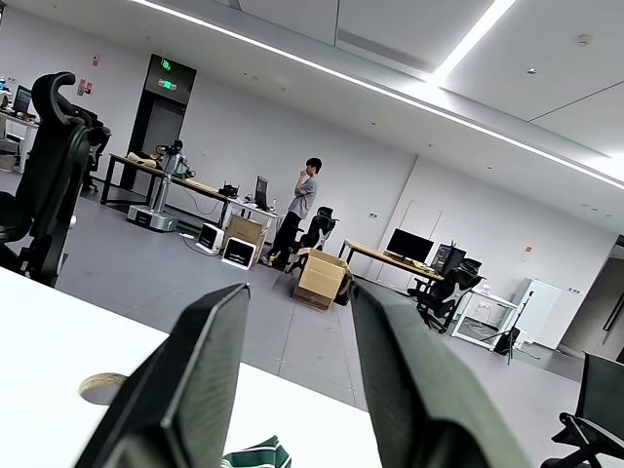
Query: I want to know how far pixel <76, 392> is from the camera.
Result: about 29.6 cm
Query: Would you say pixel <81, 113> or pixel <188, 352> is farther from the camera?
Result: pixel <81, 113>
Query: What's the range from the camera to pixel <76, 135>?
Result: about 87.6 cm
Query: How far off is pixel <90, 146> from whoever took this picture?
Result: about 91.8 cm
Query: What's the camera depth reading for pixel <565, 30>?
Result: about 180.5 cm
